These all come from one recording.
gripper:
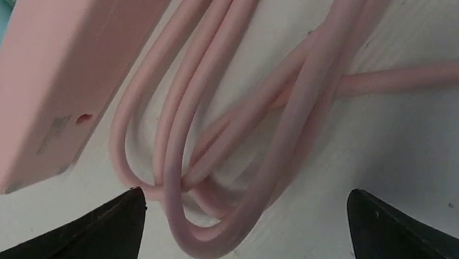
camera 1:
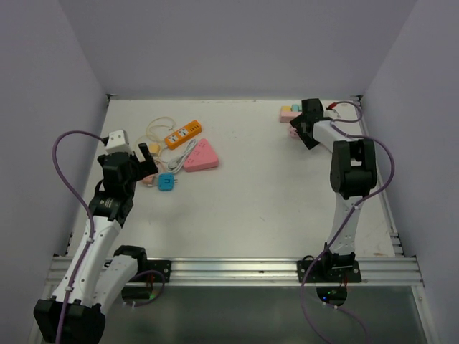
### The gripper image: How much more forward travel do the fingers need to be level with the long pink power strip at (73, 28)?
approximately 0.043 m

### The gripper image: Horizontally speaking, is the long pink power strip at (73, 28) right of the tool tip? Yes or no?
no

